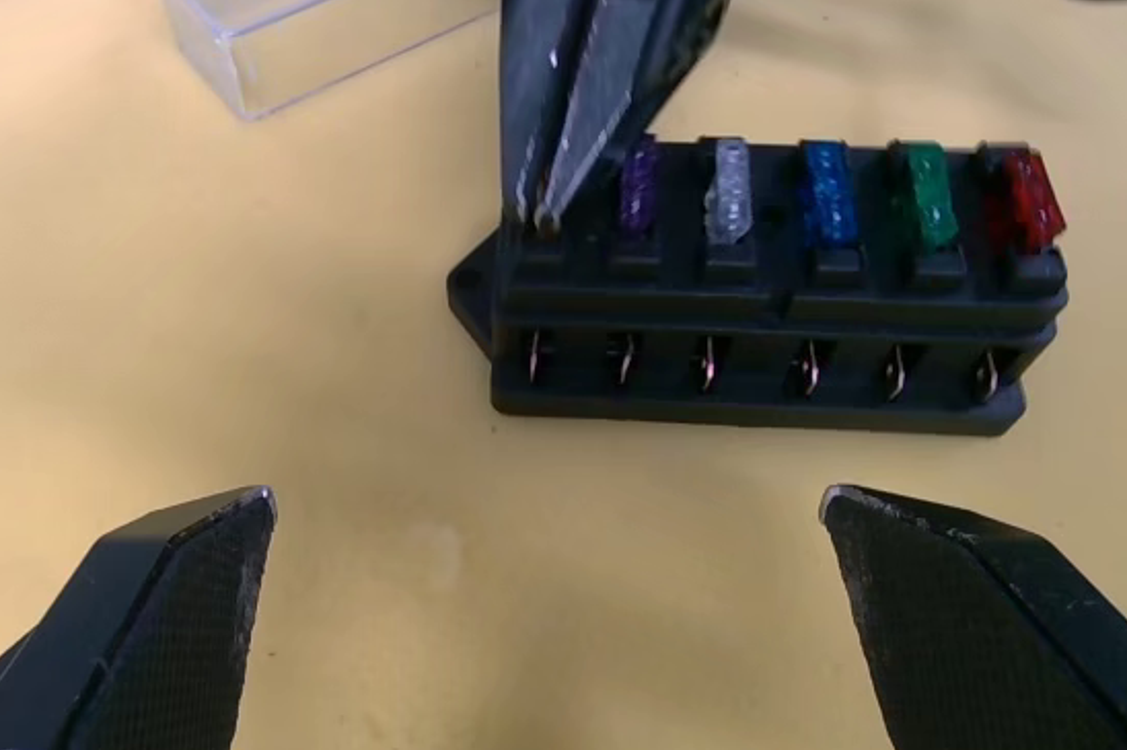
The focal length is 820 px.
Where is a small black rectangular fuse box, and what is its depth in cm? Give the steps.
Position in the image: (889, 296)
Edge pixels: (453, 272), (1066, 292)
Span in the image = sqrt((1066 - 453)^2 + (292 - 272)^2) = 613 px
Actual span ≈ 10.6 cm
Depth = focal length * actual span / span in the image = 820 * 10.6 / 613 = 14.2 cm
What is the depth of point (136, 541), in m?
0.075
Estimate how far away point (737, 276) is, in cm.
13.1
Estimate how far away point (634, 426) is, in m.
0.156
